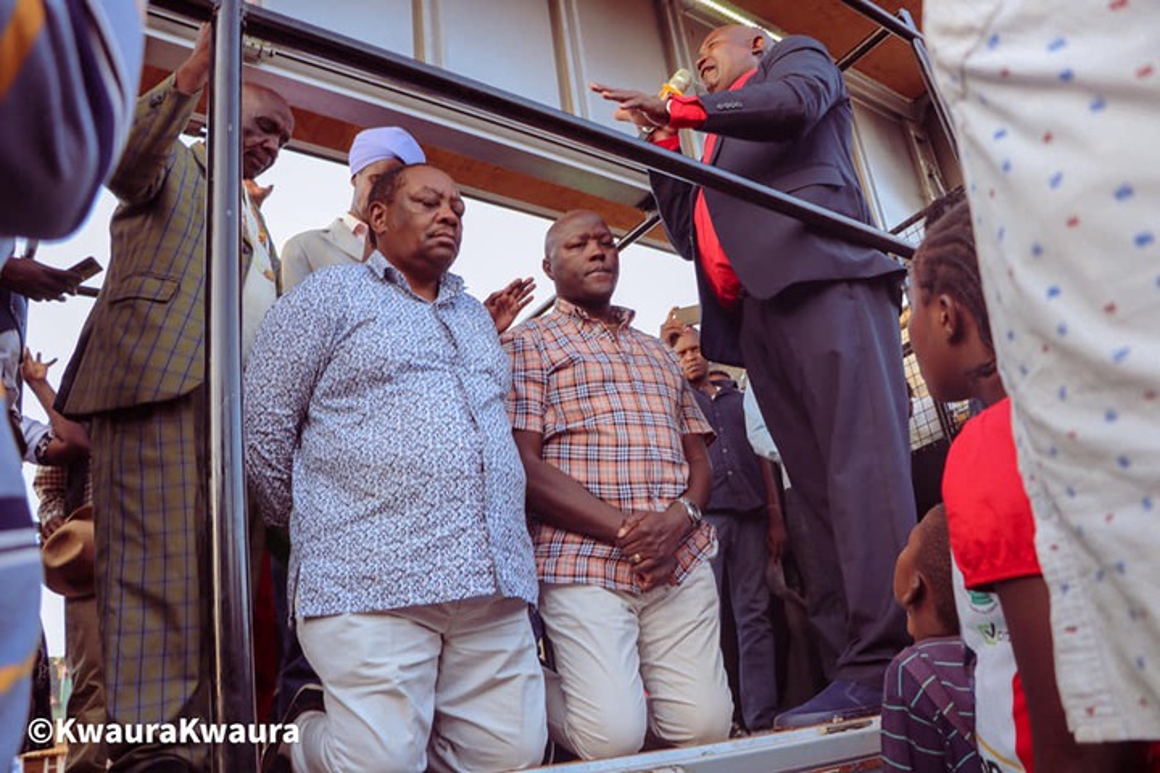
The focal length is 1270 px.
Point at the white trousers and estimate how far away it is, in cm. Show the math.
Position in the image: (635, 665)
Endpoints: (548, 675), (722, 664)
Size in the image = sqrt((722 - 548)^2 + (675 - 664)^2) = 174 px
Actual size: about 40.5 cm
Depth = focal length * actual size / size in the image = 1270 * 40.5 / 174 = 295.6 cm
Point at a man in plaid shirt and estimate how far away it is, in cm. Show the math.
Position in the image: (614, 511)
Endpoints: (575, 211), (643, 743)
Size in the image = sqrt((643 - 575)^2 + (743 - 211)^2) = 536 px
Actual size: about 129.5 cm
Depth = focal length * actual size / size in the image = 1270 * 129.5 / 536 = 306.8 cm
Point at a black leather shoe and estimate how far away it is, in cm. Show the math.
Position in the image: (833, 706)
Endpoints: (774, 722), (880, 693)
Size in the image = sqrt((880 - 774)^2 + (722 - 693)^2) = 110 px
Actual size: about 23.0 cm
Depth = focal length * actual size / size in the image = 1270 * 23.0 / 110 = 265.5 cm
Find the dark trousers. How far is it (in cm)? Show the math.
Position in the image: (841, 445)
Endpoints: (812, 284), (880, 686)
Size in the image = sqrt((880 - 812)^2 + (686 - 284)^2) = 408 px
Actual size: about 93.2 cm
Depth = focal length * actual size / size in the image = 1270 * 93.2 / 408 = 290.1 cm
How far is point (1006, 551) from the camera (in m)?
1.791
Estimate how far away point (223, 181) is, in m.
1.926
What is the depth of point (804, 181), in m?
3.105
